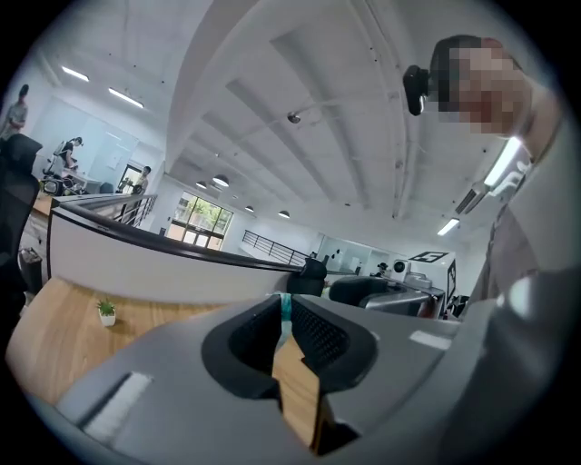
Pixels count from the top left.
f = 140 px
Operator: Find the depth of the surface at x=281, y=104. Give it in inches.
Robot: 90.2in
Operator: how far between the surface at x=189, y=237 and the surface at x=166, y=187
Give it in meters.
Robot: 2.971m
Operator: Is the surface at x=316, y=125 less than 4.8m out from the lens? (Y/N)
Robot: Y
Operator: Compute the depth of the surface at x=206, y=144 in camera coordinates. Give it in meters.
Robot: 4.255m
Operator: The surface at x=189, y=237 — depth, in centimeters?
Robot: 683.1cm
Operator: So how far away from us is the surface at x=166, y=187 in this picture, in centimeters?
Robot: 538.6cm
